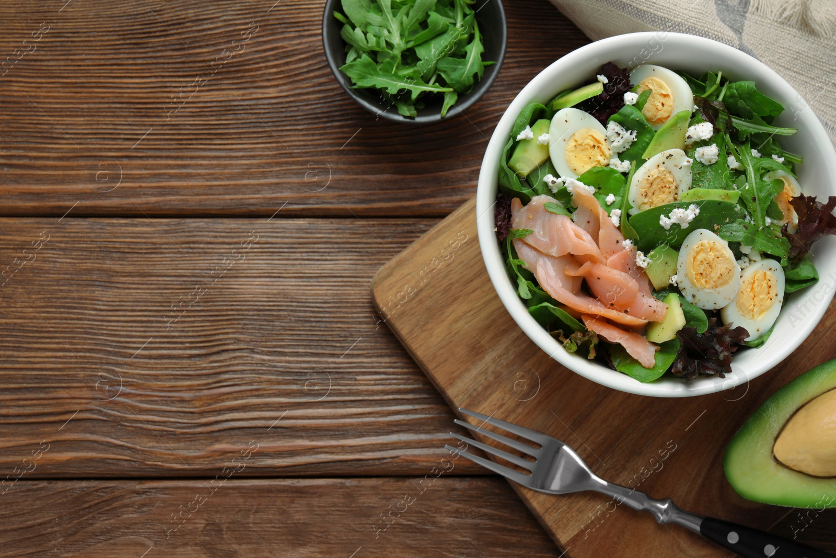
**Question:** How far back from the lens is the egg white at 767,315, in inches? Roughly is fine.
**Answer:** I'd say 12 in.

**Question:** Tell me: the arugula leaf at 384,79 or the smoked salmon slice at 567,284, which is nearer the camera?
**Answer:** The nearer one is the smoked salmon slice.

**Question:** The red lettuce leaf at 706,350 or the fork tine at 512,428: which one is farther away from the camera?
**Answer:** The more distant is the fork tine.

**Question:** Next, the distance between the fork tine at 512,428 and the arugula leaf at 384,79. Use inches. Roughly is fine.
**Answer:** I get 7 in.

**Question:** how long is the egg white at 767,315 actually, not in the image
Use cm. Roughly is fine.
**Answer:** Looks like 4 cm.

